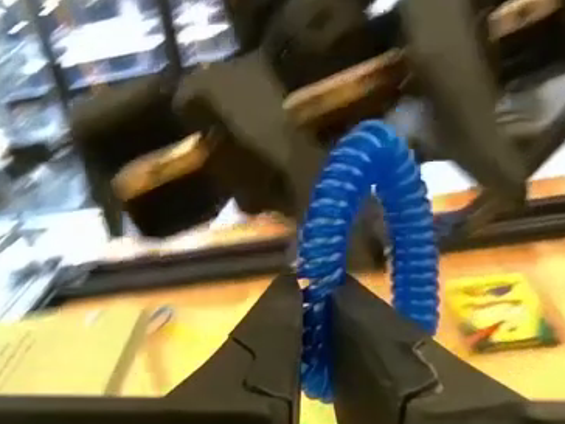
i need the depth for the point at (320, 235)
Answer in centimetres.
10 cm
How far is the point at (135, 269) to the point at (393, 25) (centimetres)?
54 cm
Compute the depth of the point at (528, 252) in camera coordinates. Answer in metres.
0.57 m
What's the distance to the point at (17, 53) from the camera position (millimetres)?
3047 mm
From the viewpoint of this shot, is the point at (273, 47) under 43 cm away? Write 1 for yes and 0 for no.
1
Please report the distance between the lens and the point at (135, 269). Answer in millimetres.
653 mm
